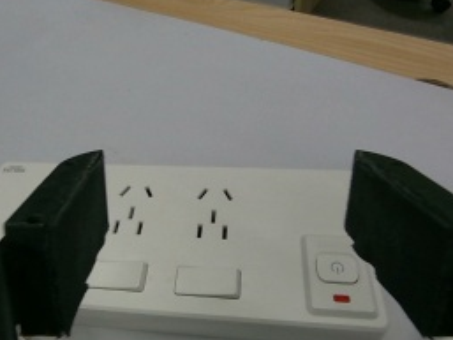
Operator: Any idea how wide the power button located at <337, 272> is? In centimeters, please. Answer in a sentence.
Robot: A gripper closing on the power button located at <337, 272> needs an opening of about 1.3 cm.
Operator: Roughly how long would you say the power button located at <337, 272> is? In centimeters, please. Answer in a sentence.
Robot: The length of the power button located at <337, 272> is about 1.8 cm.
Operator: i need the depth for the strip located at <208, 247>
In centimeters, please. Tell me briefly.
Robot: The strip located at <208, 247> sits 18.6 cm from the camera.
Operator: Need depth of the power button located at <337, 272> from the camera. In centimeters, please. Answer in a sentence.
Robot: Looking through the camera, the power button located at <337, 272> is about 17.0 cm away.
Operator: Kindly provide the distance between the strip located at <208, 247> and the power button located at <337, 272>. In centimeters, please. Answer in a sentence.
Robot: In the real scene, the strip located at <208, 247> and the power button located at <337, 272> are separated by 5.9 cm, point to point.
